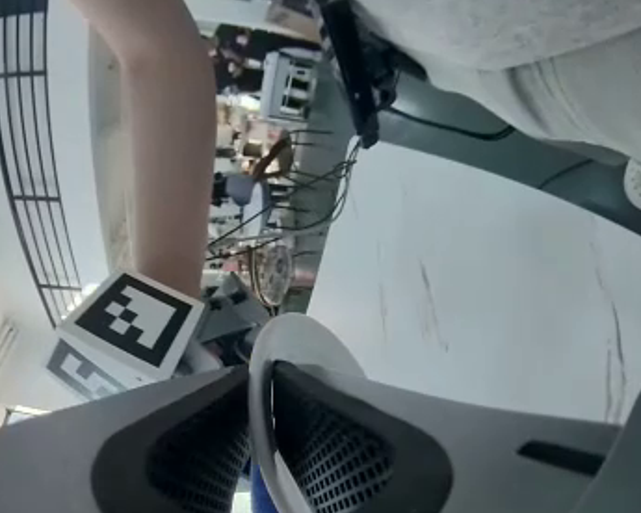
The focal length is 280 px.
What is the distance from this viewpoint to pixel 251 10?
2.496 m

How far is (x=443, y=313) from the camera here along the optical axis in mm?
401

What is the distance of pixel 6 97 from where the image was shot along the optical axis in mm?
1561

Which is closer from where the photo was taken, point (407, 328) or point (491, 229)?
point (491, 229)

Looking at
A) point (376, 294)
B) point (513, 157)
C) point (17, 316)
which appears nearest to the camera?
point (513, 157)

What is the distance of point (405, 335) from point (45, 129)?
3.723 metres

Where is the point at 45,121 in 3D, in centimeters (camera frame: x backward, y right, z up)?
(-191.4, -290.0, 143.1)

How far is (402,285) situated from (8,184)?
4232mm

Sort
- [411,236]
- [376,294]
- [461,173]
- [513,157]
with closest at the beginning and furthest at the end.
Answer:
1. [513,157]
2. [461,173]
3. [411,236]
4. [376,294]

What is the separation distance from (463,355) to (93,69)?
11.507 feet

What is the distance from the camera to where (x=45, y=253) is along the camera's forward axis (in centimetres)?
272.8

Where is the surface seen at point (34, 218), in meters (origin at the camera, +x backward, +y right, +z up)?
(-2.417, -3.579, 0.405)

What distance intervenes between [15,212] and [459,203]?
4444mm

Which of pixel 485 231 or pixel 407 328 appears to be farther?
pixel 407 328

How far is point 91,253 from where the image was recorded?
9.386ft

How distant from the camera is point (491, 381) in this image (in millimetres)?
319

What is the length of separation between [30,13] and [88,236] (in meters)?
2.694

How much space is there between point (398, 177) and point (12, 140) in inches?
155.78

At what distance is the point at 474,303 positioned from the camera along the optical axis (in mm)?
353

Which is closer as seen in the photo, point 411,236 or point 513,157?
point 513,157

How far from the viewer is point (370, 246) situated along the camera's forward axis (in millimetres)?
573

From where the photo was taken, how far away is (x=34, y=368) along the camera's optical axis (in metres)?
3.181

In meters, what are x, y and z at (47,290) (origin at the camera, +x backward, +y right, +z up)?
(-3.043, -4.050, -0.651)
